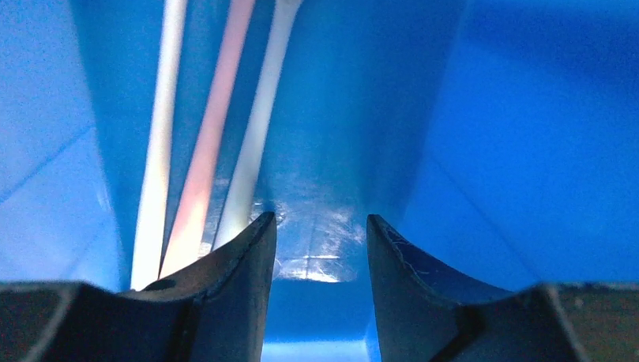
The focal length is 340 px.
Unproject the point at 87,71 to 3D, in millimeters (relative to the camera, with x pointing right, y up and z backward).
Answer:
(-79, 37, -116)

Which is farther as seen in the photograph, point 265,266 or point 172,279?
point 265,266

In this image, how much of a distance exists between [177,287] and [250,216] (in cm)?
8.3

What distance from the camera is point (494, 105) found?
11.2 centimetres

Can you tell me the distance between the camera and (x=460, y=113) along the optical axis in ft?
0.420

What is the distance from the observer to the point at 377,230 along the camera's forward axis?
12.2 centimetres

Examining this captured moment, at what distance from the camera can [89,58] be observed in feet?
0.376

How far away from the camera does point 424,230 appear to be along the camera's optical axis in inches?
6.09

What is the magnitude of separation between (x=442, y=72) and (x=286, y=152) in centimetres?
7.0

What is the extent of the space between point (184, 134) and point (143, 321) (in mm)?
97

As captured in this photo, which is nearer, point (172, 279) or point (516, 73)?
point (172, 279)

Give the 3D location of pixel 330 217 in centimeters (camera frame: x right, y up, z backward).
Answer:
(0.5, -1.7, -15.8)

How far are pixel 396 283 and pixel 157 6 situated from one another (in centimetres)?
11.1

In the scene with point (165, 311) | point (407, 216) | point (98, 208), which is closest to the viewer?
point (165, 311)

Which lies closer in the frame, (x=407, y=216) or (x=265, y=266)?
(x=265, y=266)

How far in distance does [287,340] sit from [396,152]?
0.128 m

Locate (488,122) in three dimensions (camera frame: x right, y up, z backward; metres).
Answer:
(0.059, 0.020, -0.116)

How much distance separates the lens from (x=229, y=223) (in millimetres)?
150

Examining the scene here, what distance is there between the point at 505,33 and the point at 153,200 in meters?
0.143

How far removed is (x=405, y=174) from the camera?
0.153m

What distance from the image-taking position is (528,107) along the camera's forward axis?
0.328 feet

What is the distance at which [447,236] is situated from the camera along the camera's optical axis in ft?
0.465

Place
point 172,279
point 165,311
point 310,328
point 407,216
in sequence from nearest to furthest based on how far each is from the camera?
point 165,311 < point 172,279 < point 407,216 < point 310,328
